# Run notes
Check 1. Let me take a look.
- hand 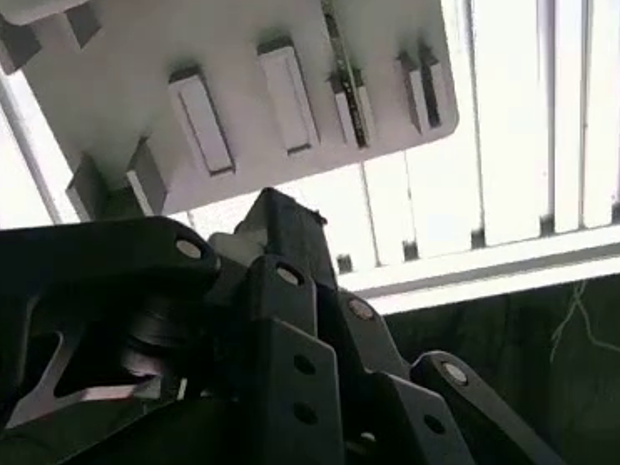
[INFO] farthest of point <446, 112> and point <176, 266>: point <446, 112>
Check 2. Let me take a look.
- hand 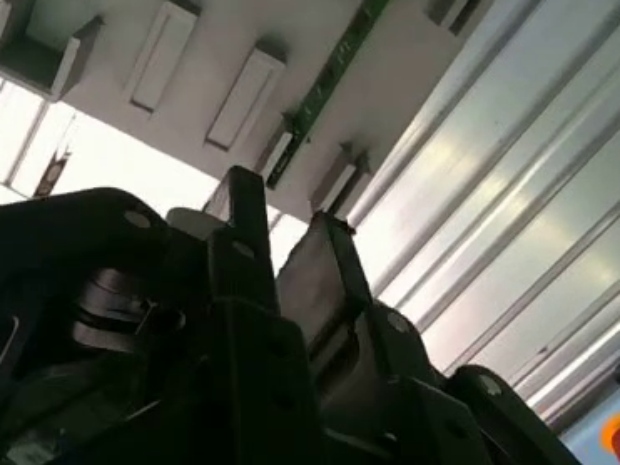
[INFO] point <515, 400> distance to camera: 4.9 in
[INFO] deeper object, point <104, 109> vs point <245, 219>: point <104, 109>
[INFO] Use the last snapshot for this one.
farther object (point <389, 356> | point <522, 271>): point <522, 271>
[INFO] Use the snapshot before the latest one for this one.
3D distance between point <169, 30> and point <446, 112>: 5.5 in
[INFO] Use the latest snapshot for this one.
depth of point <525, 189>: 15.0 in
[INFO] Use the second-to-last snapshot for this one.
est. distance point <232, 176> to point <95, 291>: 10.3 in
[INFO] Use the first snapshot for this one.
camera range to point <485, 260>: 16.2 in
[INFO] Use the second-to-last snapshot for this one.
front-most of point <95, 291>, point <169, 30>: point <95, 291>
